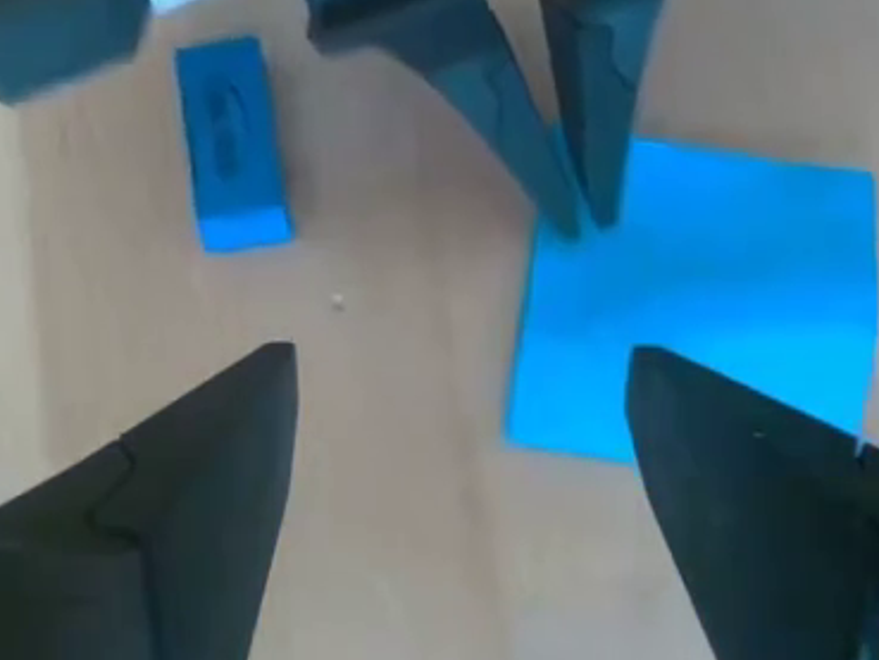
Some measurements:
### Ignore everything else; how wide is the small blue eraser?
0.8 in.

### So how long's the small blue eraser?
2.0 in.

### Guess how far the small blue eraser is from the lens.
7.0 in.

